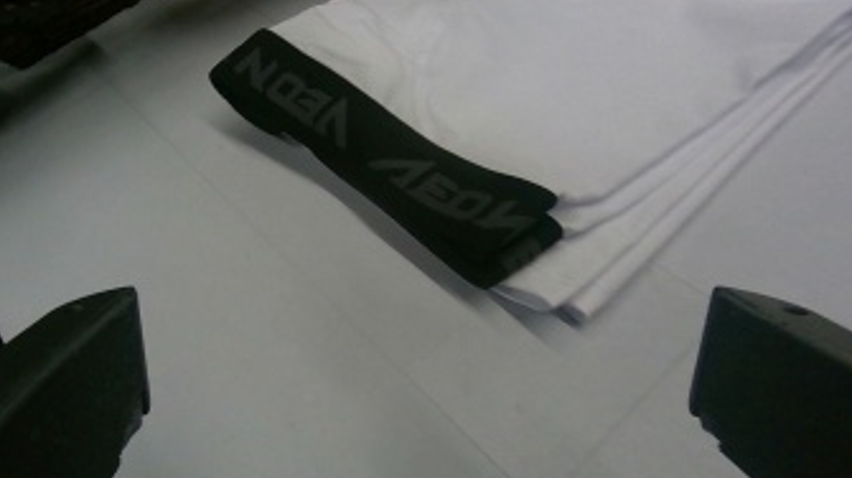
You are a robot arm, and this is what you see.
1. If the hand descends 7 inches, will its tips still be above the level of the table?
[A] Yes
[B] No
B
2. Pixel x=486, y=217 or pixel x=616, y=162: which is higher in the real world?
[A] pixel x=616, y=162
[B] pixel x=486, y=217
B
